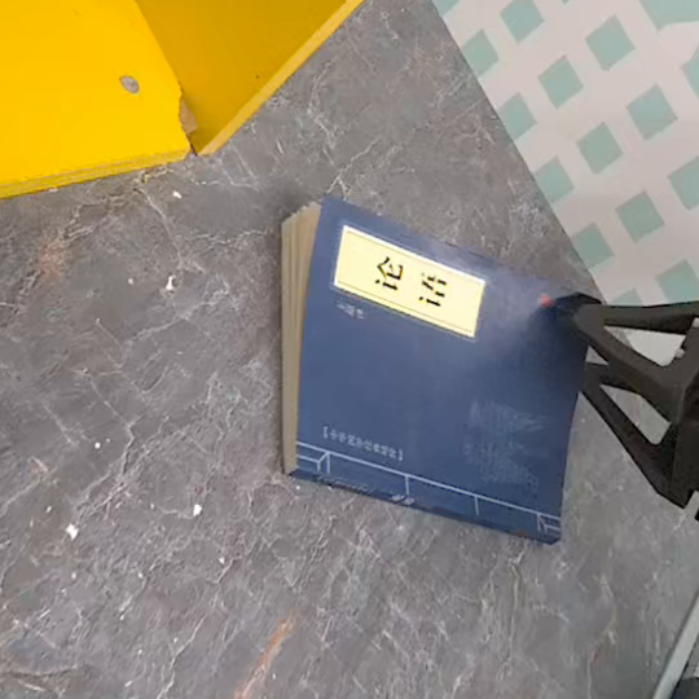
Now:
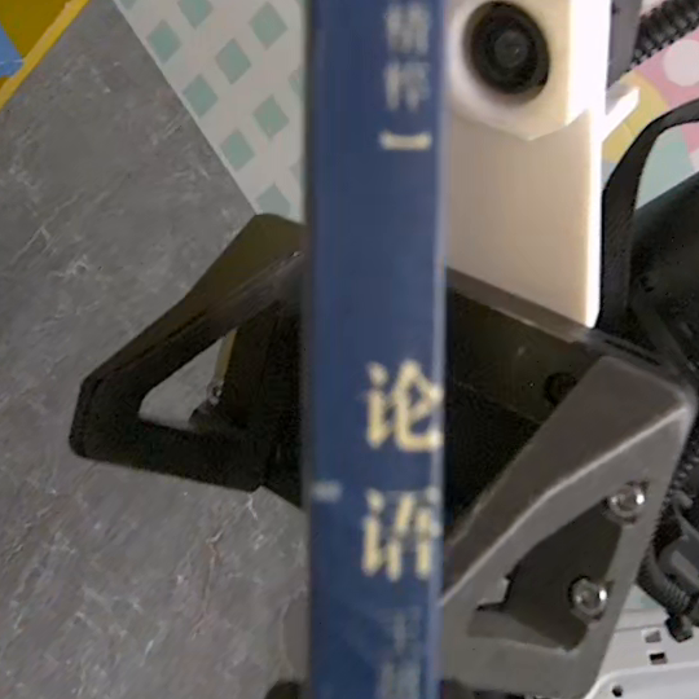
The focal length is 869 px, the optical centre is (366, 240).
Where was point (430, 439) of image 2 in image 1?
moved
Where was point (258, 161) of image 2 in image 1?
[539, 130]
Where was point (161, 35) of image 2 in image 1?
out of view
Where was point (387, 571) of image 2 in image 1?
moved
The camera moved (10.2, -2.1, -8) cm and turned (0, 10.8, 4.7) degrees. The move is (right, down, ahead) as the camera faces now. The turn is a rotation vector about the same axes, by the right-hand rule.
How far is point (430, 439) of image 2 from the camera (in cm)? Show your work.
Match in image 1: it moved, so can't triangulate
Depth by eye: about 5.9 cm
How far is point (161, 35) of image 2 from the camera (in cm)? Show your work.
Match in image 1: out of view, so can't triangulate
Depth by eye: about 82.1 cm
